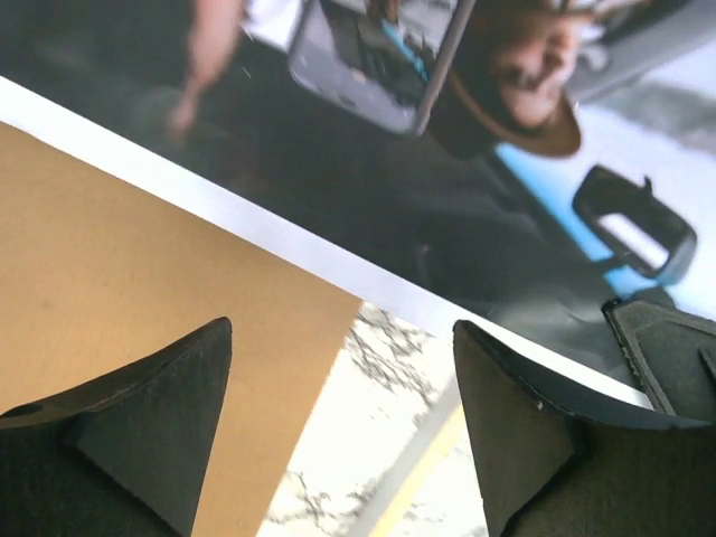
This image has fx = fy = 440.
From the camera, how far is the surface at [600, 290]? Its depth is about 17.6 cm.
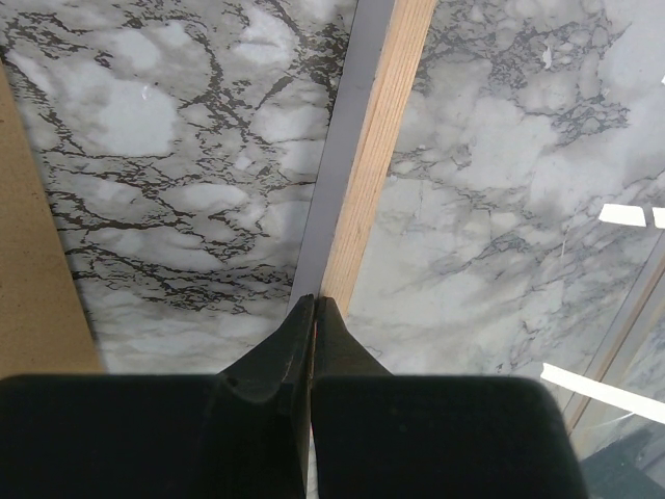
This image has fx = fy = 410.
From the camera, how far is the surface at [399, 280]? Its depth is about 19.5 cm.
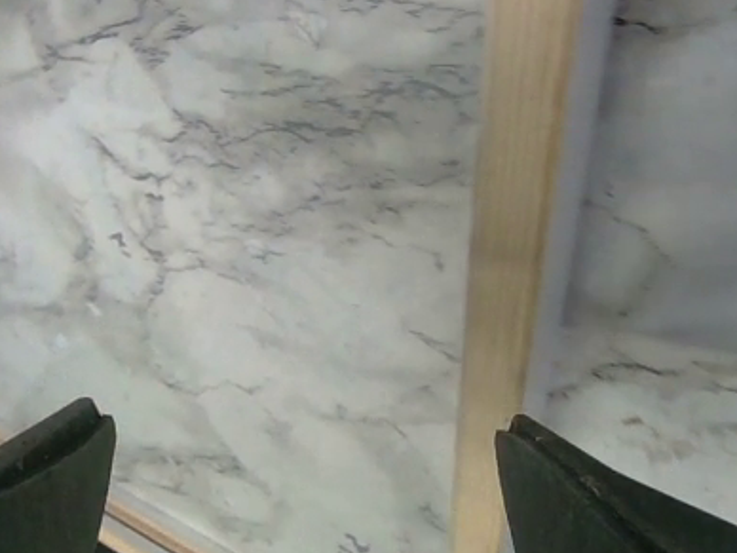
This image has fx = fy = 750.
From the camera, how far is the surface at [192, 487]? Its depth is about 31.6 cm.
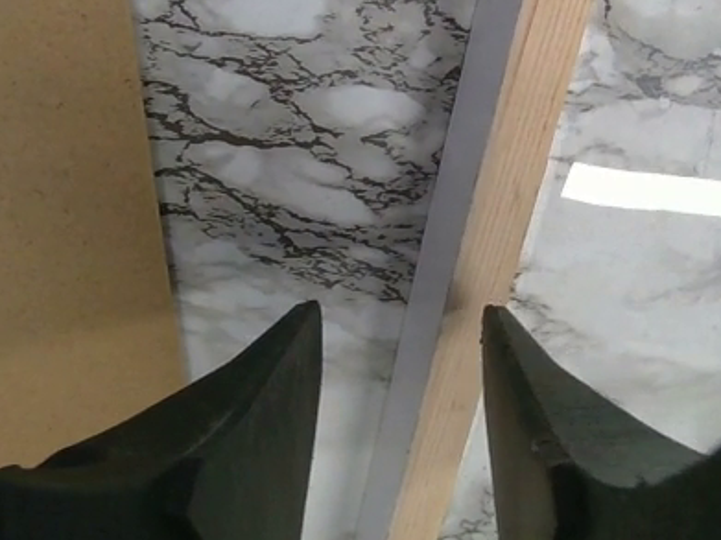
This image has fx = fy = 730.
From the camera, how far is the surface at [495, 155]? Its depth is about 14.7 cm.
